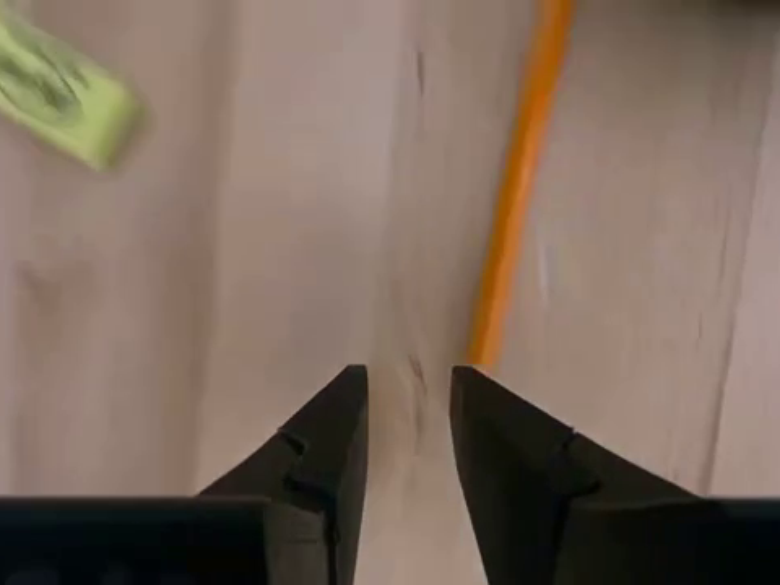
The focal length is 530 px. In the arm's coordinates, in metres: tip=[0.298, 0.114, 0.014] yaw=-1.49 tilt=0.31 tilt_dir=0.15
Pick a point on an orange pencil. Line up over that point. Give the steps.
Orange pencil: pixel (515, 179)
Where the gripper would land: (408, 365)
Offset right in the picture: about 0.026 m
Offset up in the picture: about 0.046 m
Picture right, in the arm's axes = (cos(yaw), sin(yaw)) = (cos(-1.49), sin(-1.49)) = (0.081, -0.997)
Picture up, in the arm's axes = (-sin(yaw), cos(yaw)) = (0.997, 0.081)
Move = offset right * picture right + offset up * picture up = 0.026 * (0.081, -0.997) + 0.046 * (0.997, 0.081) = (0.048, -0.022) m
Target = tip + move = (0.298, 0.114) + (0.048, -0.022) = (0.346, 0.092) m
Length of the move = sqrt(0.048^2 + (-0.022)^2) = 0.053 m
Lined up before moving (within 0.02 m)? 0.053 >= 0.02, so no
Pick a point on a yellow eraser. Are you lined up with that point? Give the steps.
Yellow eraser: pixel (41, 85)
Where the gripper would land: (408, 365)
Offset right in the picture: about -0.090 m
Offset up in the picture: about 0.069 m
Picture right, in the arm's axes = (cos(yaw), sin(yaw)) = (cos(-1.49), sin(-1.49)) = (0.081, -0.997)
Picture up, in the arm's axes = (-sin(yaw), cos(yaw)) = (0.997, 0.081)
Move = offset right * picture right + offset up * picture up = -0.090 * (0.081, -0.997) + 0.069 * (0.997, 0.081) = (0.062, 0.095) m
Target = tip + move = (0.298, 0.114) + (0.062, 0.095) = (0.360, 0.209) m
Length of the move = sqrt(0.062^2 + 0.095^2) = 0.113 m
Lined up (within 0.02 m)? 0.113 >= 0.02, so no
